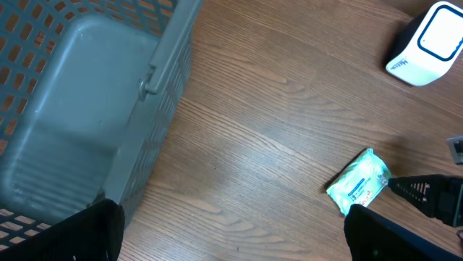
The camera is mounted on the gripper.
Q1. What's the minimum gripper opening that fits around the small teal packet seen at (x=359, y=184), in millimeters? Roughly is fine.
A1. 73

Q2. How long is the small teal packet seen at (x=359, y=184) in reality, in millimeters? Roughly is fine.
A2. 123

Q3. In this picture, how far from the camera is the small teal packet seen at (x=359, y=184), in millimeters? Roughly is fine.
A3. 435

